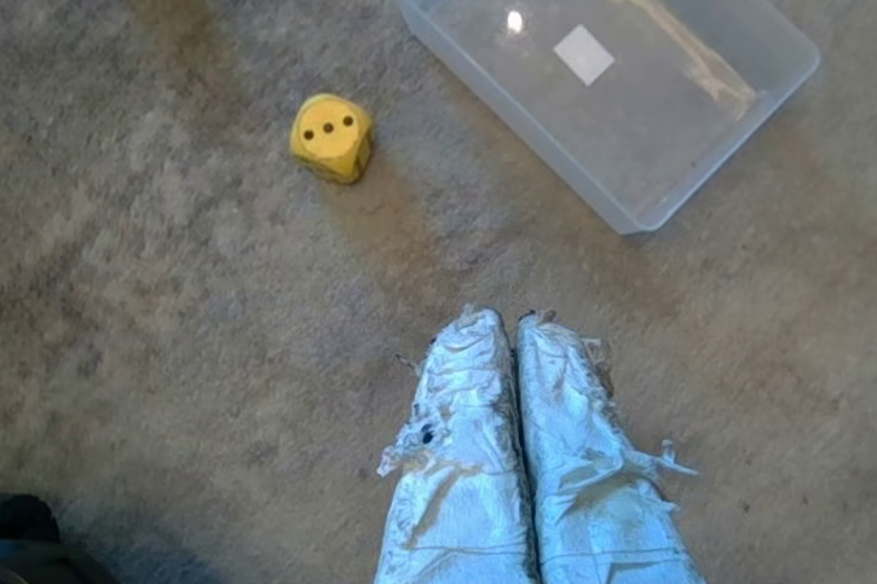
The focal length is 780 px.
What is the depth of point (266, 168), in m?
0.61
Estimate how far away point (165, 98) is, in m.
0.61
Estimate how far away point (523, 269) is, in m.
0.61
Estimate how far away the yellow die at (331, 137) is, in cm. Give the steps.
Physical size ≈ 5.9 cm
Endpoints: (294, 122), (370, 153)
Apparent size = √((370 - 294)² + (153 - 122)²) = 82 px
Distance from the camera = focal length × physical size / apparent size = 780 × 5.9 / 82 = 56.1 cm
